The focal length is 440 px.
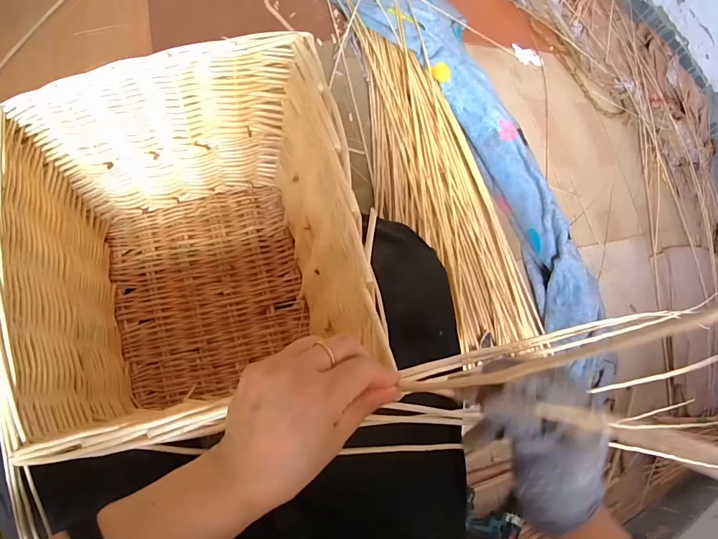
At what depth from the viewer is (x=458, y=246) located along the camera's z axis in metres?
0.824

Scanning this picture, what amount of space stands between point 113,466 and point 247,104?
377mm

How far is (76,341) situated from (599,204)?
112.0 centimetres

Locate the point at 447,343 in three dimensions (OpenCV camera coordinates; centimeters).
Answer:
(7.5, 6.0, 36.5)

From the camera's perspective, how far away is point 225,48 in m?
0.333

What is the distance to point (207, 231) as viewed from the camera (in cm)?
58.6

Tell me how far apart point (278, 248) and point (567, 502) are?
483mm

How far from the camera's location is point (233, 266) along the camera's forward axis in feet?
1.905

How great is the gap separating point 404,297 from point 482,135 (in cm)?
62.6

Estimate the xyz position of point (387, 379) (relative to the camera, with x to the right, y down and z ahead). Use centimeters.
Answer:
(1.9, 6.8, 27.1)

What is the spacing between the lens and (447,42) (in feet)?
3.045

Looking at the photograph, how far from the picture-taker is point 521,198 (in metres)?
0.861

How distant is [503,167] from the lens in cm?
86.8

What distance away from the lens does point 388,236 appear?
0.401 meters

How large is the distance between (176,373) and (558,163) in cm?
96.2

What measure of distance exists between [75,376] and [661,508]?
4.117ft

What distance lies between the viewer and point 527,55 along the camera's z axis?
104.3cm

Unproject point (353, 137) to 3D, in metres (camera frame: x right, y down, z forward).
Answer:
(-0.006, -0.268, 0.868)
